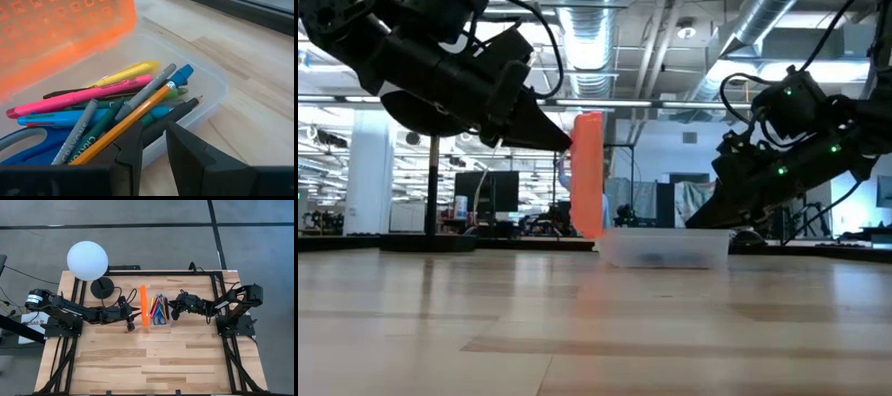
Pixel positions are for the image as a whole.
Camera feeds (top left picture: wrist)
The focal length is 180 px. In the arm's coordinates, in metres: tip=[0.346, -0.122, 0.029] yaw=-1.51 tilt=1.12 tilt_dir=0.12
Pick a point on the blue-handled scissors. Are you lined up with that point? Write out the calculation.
Blue-handled scissors: pixel (3, 154)
Where the gripper would land if it went straight down: (157, 147)
Error right in the picture ≈ -0.138 m
Error up in the picture ≈ 0.011 m (measured in the arm's xy plane; from this camera angle, the point appears below the landing spot)
Picture right, in the arm's axes = (cos(yaw), sin(yaw)) = (cos(-1.51), sin(-1.51)) = (0.061, -0.998)
Picture up, in the arm's axes = (-sin(yaw), cos(yaw)) = (0.998, 0.061)
Move = error right * picture right + error up * picture up = -0.138 * (0.061, -0.998) + 0.011 * (0.998, 0.061) = (0.003, 0.138) m
New position = tip + move = (0.346, -0.122) + (0.003, 0.138) = (0.349, 0.016) m
Length of the move = sqrt(0.003^2 + 0.138^2) = 0.138 m
Lined up (within 0.02 m)? 0.138 >= 0.02, so no
